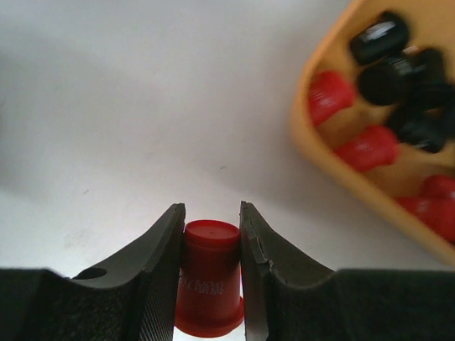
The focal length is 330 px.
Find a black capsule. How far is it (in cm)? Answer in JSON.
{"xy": [386, 38], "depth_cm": 25.8}
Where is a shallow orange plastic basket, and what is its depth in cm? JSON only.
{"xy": [438, 4], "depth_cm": 24.6}
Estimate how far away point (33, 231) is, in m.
0.26
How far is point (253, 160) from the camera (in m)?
0.27
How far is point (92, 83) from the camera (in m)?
0.27
